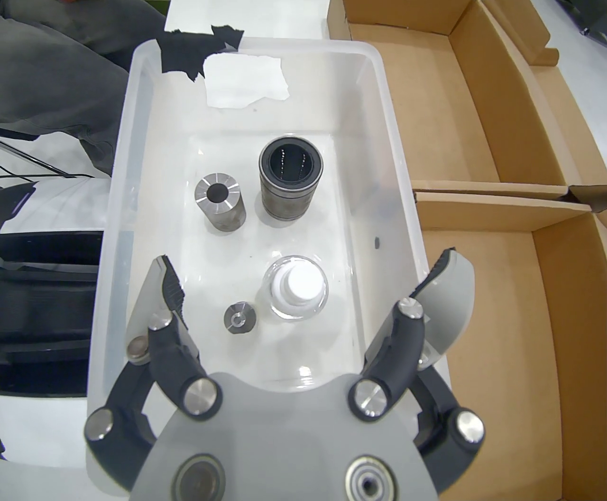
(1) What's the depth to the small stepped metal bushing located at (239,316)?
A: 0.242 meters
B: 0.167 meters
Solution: B
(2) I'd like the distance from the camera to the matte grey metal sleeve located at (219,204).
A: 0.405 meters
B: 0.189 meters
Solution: B
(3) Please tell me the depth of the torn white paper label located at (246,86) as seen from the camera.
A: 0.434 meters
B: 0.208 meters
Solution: B
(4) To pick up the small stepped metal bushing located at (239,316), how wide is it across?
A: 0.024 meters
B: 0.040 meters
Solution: A
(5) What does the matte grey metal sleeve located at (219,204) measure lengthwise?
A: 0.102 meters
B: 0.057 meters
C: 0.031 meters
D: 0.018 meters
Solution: B
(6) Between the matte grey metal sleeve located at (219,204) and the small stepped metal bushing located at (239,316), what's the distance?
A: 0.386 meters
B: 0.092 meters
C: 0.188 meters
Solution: B
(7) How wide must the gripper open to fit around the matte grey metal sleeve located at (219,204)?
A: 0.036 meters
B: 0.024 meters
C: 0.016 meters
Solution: A
